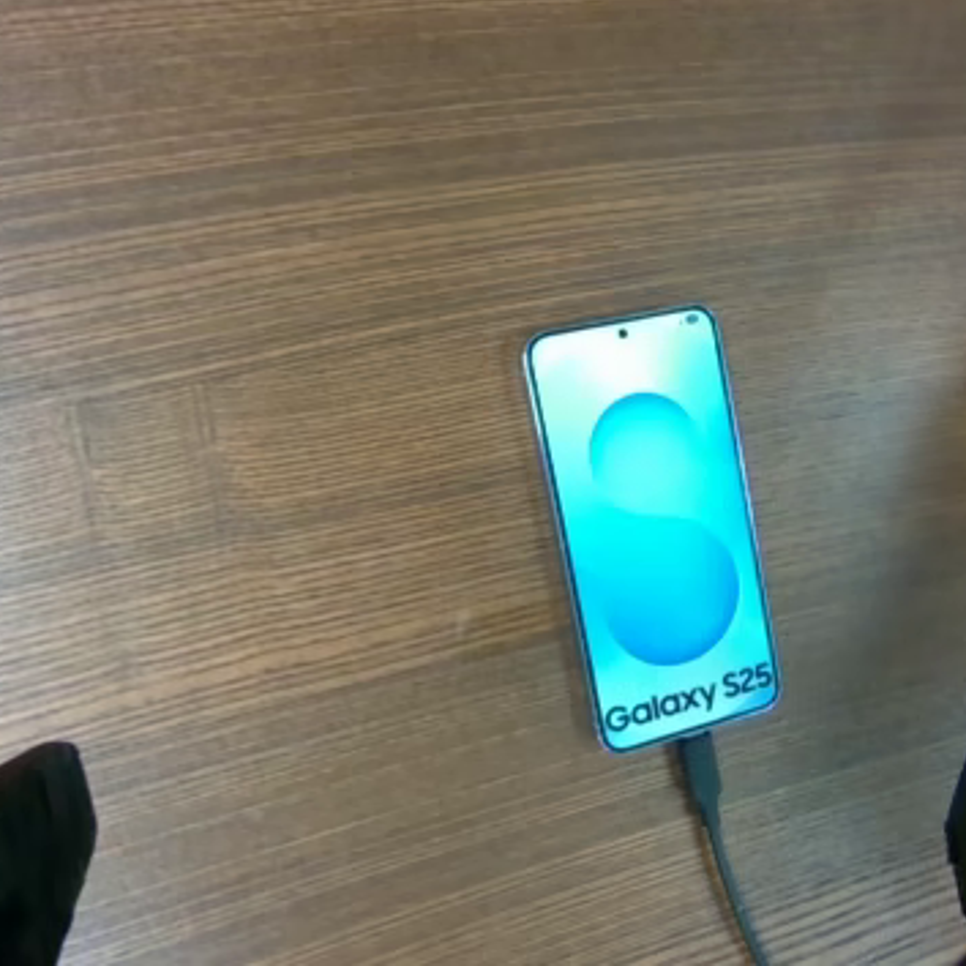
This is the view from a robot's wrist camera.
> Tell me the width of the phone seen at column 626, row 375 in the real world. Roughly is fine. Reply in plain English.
The phone seen at column 626, row 375 is approximately 7 centimeters in width.
